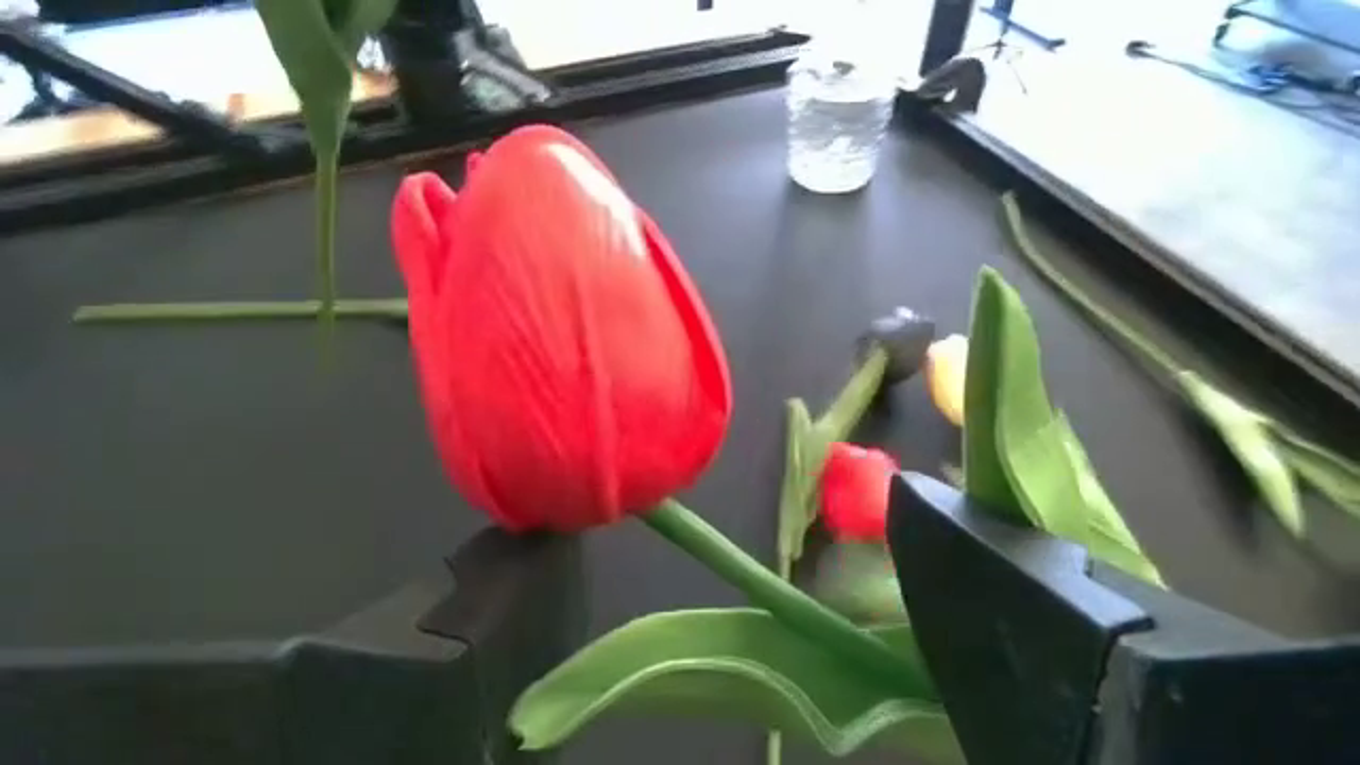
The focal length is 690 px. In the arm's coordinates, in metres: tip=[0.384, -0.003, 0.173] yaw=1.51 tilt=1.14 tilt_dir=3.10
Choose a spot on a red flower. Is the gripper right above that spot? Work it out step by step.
Red flower: at (566, 349)
Spot straight below the gripper: below the picture
Error right in the picture ~ -0.024 m
Error up in the picture ~ -0.005 m, ignoring height (the point only appears above the landing spot because of the viewpoint)
Picture right, in the arm's axes = (cos(yaw), sin(yaw)) = (cos(1.51), sin(1.51)) = (0.061, 0.998)
Picture up, in the arm's axes = (-sin(yaw), cos(yaw)) = (-0.998, 0.061)
Move = error right * picture right + error up * picture up = -0.024 * (0.061, 0.998) + (-0.005) * (-0.998, 0.061) = (0.004, -0.024) m
Target = tip + move = (0.384, -0.003) + (0.004, -0.024) = (0.388, -0.027) m
Length of the move = sqrt(0.004**2 + (-0.024)**2) = 0.024 m
Lined up (within 0.02 m)? 0.024 >= 0.02, so no
